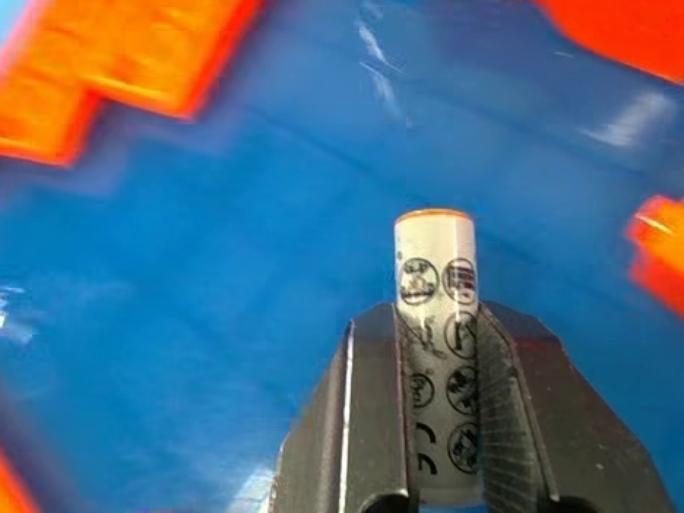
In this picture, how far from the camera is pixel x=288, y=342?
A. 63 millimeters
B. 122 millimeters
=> B. 122 millimeters
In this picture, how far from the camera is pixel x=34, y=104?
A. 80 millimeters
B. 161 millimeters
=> B. 161 millimeters
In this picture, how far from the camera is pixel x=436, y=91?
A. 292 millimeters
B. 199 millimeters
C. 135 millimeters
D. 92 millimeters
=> C. 135 millimeters
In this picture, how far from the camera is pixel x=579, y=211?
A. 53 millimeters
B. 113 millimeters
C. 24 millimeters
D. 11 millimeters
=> B. 113 millimeters
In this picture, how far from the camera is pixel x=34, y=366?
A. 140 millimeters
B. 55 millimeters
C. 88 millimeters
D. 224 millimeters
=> A. 140 millimeters
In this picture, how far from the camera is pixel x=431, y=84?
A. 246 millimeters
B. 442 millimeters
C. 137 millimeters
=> C. 137 millimeters
